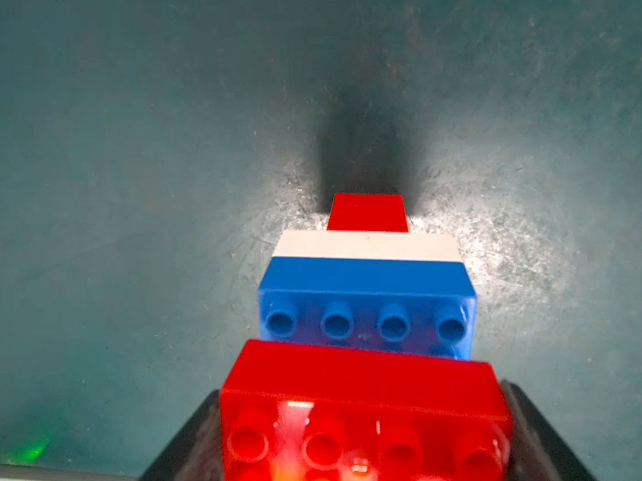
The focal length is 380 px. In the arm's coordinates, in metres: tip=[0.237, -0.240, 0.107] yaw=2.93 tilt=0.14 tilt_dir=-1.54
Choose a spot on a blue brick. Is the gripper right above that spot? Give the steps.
Blue brick: at (365, 307)
Going straight down, the gripper lands at: (358, 418)
Offset right in the picture: about 0.001 m
Offset up in the picture: about 0.018 m
Picture right, in the arm's axes = (cos(yaw), sin(yaw)) = (cos(2.93), sin(2.93)) = (-0.978, 0.210)
Picture up, in the arm's axes = (-sin(yaw), cos(yaw)) = (-0.210, -0.978)
Move = offset right * picture right + offset up * picture up = 0.001 * (-0.978, 0.210) + 0.018 * (-0.210, -0.978) = (-0.005, -0.017) m
Goal = tip + move = (0.237, -0.240) + (-0.005, -0.017) = (0.232, -0.257) m
Length of the move = sqrt((-0.005)^2 + (-0.017)^2) = 0.018 m
Lined up (within 0.02 m)? 0.018 < 0.02, so yes
